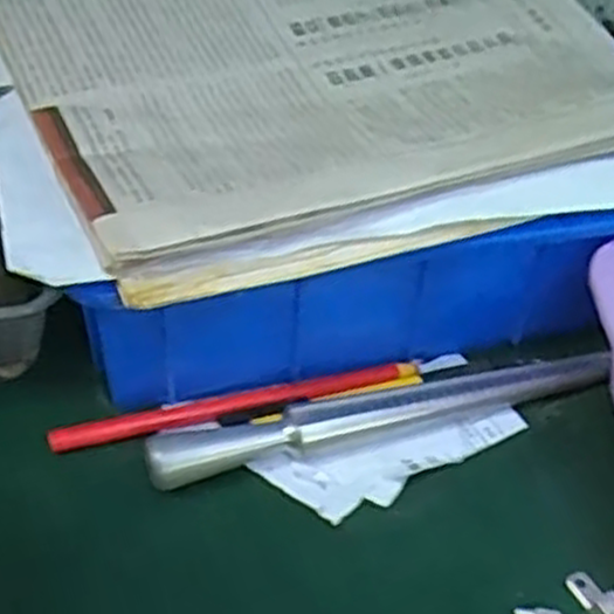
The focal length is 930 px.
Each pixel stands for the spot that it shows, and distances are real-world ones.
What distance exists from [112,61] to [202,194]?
10.3 cm

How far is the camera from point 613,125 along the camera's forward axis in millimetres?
400

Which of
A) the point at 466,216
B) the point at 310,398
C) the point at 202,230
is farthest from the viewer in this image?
the point at 310,398

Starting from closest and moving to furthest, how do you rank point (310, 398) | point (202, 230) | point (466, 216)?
point (202, 230) → point (466, 216) → point (310, 398)

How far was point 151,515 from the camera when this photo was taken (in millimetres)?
378

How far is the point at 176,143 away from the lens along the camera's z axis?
1.251 feet

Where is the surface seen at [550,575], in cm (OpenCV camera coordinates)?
(9.7, 10.8, 36.0)

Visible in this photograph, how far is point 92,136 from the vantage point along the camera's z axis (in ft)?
1.261

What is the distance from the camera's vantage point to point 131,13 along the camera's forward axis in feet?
1.449

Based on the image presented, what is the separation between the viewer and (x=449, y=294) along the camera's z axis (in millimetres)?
400

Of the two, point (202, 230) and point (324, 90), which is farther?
point (324, 90)

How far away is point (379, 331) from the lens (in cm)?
40.8

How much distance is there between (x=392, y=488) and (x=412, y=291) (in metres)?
0.084

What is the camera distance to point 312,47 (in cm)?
43.9

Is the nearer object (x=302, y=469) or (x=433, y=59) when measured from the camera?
(x=302, y=469)

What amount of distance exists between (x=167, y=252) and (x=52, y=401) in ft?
0.392

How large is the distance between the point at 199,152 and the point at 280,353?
90mm

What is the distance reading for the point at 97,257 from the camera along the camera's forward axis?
1.089 ft

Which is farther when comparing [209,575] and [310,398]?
[310,398]

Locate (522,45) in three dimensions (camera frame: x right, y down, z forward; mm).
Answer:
(101, -123, 444)

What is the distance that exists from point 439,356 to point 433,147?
4.05 inches

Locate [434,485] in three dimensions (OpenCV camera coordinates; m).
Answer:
(0.055, 0.077, 0.392)

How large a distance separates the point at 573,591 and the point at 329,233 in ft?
0.561
